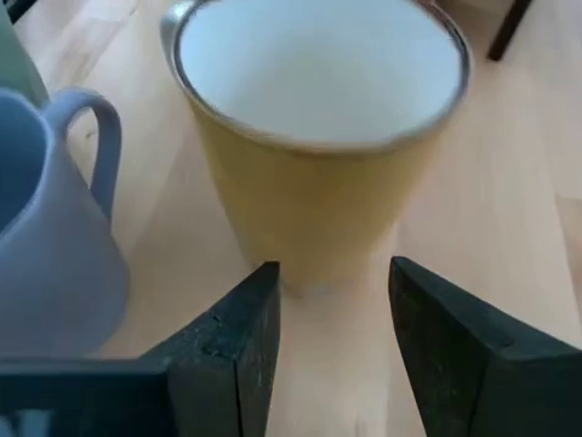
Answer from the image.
In this wrist-cam shot, should you move up or down to point straight at the cream-yellow mug at (324, 83)? Tell me briefly.
I'd say up.
Where's the lavender mug at (17, 273) relative to you, gripper frame, all three ways? Tell me briefly.
Estimate: 3.4 in left, 0.1 in up and 0.0 in back.
How far are the pincers' tips from the handle at (73, 101)? Tell me briefly.
4.6 in, roughly.
How much more forward travel do the fingers need to be level with the cream-yellow mug at (324, 83)? Tell me briefly.
Still 0.8 in.
